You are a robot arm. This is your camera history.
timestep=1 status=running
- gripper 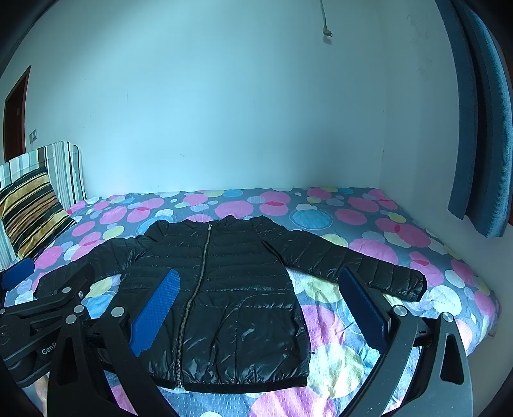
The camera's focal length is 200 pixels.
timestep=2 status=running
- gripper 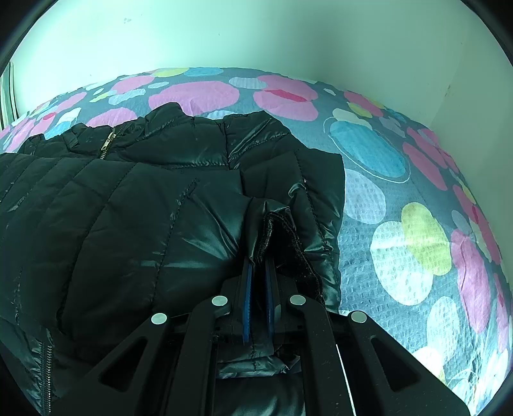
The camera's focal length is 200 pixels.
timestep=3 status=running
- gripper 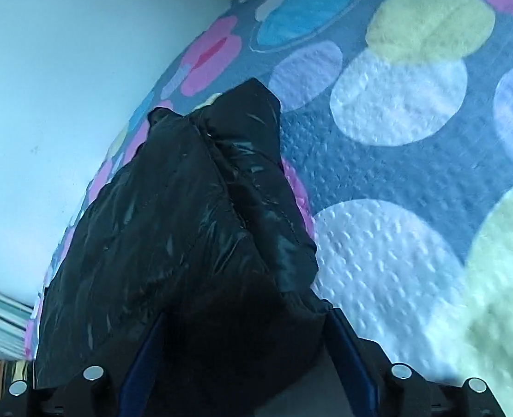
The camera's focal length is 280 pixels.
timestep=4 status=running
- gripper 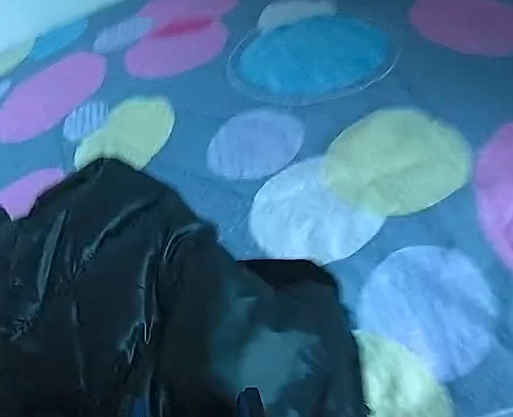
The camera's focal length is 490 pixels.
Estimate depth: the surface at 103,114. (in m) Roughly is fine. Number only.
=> 0.45
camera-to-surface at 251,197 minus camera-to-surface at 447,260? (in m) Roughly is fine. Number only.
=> 0.07
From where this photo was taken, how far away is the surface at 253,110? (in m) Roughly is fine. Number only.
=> 0.39
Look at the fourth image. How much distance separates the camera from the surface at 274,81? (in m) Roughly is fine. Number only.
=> 0.42
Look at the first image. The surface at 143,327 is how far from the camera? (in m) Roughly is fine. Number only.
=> 0.06
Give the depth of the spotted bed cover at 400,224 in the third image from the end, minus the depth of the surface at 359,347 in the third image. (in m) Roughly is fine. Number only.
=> 0.10
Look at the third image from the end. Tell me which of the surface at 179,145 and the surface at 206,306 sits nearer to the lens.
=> surface at 206,306
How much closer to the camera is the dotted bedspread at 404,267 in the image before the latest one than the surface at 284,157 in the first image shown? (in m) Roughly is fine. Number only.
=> 0.85
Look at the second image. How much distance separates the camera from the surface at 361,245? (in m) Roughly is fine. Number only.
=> 0.15
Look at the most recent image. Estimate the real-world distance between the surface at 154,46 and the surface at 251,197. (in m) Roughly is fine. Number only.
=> 0.28
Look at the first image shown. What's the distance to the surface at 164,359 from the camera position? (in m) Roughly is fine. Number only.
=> 0.21
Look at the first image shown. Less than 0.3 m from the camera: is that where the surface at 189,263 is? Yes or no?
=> No.
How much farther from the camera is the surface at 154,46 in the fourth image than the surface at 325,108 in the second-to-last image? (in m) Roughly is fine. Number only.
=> 0.35
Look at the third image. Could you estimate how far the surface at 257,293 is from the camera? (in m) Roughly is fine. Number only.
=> 0.09
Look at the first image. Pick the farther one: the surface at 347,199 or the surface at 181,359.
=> surface at 347,199
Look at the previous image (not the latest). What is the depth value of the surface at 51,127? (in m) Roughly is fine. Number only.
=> 0.54
